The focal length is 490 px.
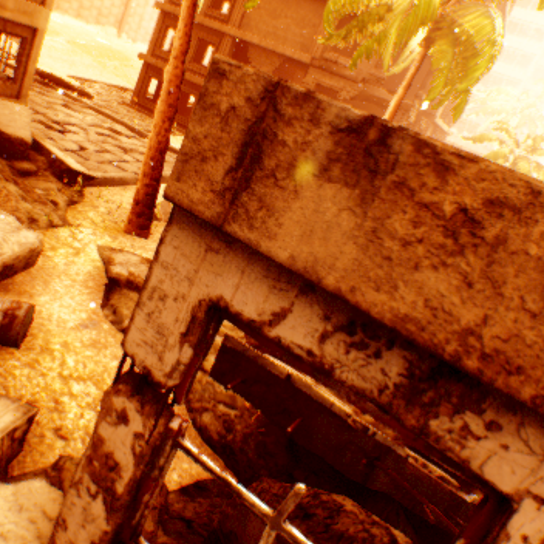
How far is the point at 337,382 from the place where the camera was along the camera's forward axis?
2.22 m

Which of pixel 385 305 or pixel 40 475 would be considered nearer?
pixel 385 305

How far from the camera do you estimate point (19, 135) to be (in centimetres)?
981

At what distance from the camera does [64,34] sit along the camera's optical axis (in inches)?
1561

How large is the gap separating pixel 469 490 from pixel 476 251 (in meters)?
5.01

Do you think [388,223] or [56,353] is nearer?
[388,223]

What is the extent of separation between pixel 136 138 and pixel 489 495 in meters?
18.6

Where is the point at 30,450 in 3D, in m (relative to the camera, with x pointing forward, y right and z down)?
(4.76, -2.34, 1.69)

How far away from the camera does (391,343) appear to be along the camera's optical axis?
81.5 inches

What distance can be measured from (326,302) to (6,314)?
4.64 metres

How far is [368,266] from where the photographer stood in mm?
1917

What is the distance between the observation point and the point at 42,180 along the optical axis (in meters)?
9.98

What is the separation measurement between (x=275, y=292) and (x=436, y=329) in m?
0.66

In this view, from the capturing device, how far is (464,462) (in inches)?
80.5

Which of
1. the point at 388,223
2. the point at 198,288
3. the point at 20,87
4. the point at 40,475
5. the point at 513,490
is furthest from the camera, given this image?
the point at 20,87

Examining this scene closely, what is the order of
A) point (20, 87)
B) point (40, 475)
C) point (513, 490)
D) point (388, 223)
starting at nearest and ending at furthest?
point (388, 223)
point (513, 490)
point (40, 475)
point (20, 87)

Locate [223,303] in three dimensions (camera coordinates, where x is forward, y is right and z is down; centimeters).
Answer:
(230, -23, 13)

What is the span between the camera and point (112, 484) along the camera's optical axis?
2.79 m

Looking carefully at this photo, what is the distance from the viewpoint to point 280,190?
199cm

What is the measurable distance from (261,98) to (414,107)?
27.1 meters

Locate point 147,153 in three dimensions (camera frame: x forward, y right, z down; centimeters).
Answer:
(1001, -265, -253)

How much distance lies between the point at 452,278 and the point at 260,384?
2.72 metres

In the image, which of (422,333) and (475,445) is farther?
(475,445)
